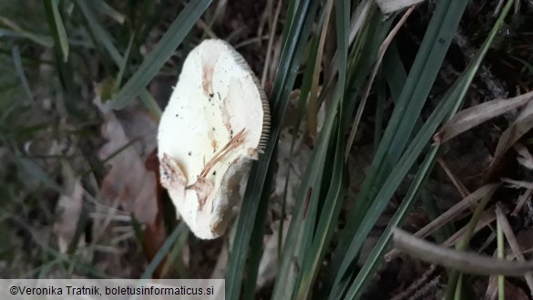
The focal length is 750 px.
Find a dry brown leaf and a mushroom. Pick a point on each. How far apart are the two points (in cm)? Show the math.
Dry brown leaf: pixel (128, 164), depth ≈ 32.2 cm
Mushroom: pixel (212, 136), depth ≈ 25.3 cm
Difference in the image plane ≈ 4.3 cm
Depth difference = 32.2 − 25.3 = 6.9 cm
Straight-line distance = √(difference in the image plane² + depth difference²) = √(4.3² + 6.9²) = 8.1 cm
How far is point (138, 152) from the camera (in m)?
0.32
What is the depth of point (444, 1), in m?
0.22
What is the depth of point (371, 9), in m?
0.23
